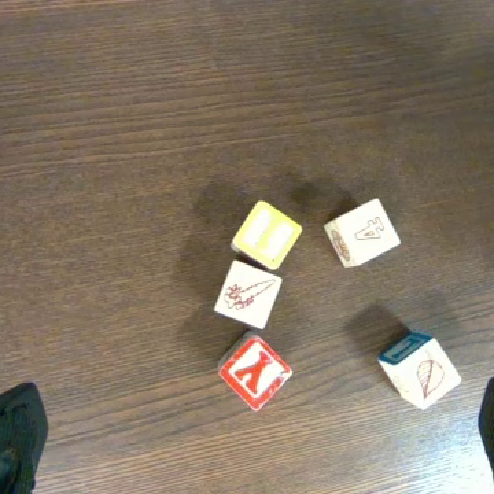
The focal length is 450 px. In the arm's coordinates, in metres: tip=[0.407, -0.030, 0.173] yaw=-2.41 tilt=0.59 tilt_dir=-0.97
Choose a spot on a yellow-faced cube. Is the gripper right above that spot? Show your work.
Yellow-faced cube: pixel (265, 233)
Spot straight below the gripper: (238, 342)
Error right in the picture ≈ 0.014 m
Error up in the picture ≈ 0.060 m
Picture right, in the arm's axes = (cos(yaw), sin(yaw)) = (cos(-2.41), sin(-2.41)) = (-0.744, -0.668)
Picture up, in the arm's axes = (-sin(yaw), cos(yaw)) = (0.668, -0.744)
Move = error right × picture right + error up × picture up = 0.014 × (-0.744, -0.668) + 0.060 × (0.668, -0.744) = (0.030, -0.054) m
Target = tip + move = (0.407, -0.030) + (0.030, -0.054) = (0.437, -0.084) m
Distance to move = √(0.030² + (-0.054)²) = 0.062 m
Lined up (within 0.02 m)? 0.062 ≥ 0.02, so no
